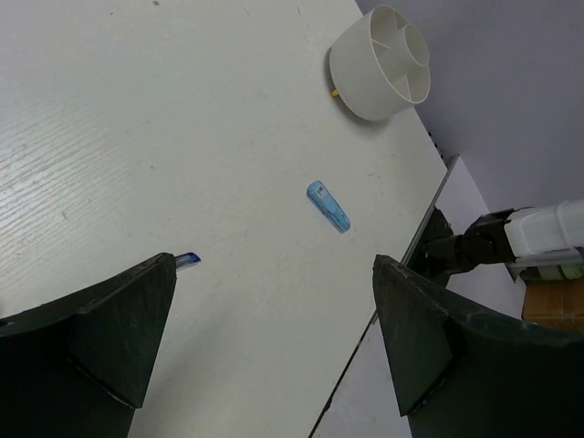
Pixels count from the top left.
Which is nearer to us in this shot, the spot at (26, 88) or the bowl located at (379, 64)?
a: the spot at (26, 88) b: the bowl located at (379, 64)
a
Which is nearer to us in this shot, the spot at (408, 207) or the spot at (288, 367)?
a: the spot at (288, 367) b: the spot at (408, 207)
a
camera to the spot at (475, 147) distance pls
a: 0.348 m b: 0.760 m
b
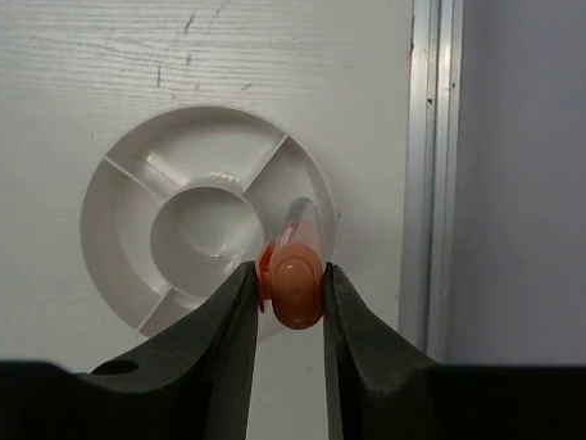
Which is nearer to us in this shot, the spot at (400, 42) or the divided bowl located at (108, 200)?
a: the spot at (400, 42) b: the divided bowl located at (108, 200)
b
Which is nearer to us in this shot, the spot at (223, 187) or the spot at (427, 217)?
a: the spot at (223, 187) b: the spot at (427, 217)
a
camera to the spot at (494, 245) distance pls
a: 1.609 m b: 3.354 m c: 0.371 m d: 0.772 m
c
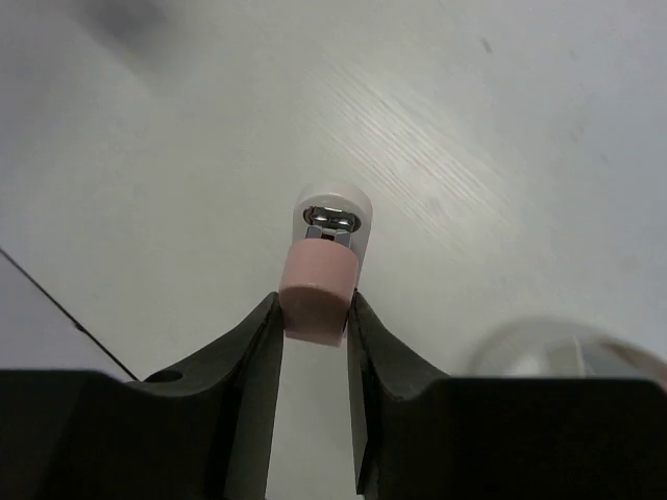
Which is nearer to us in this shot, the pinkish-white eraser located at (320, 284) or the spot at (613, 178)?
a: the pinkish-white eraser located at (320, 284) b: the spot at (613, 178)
a
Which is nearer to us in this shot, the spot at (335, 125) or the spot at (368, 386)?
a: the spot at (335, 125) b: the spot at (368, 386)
b
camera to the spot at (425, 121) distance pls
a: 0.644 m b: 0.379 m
b
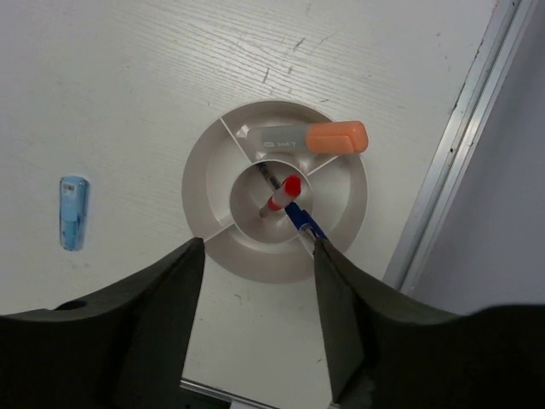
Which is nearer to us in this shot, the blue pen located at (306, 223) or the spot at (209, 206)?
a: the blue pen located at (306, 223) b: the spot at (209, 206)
a
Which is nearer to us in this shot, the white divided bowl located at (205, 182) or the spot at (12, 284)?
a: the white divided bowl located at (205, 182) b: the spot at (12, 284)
a
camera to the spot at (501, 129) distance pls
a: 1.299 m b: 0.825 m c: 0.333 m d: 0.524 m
c
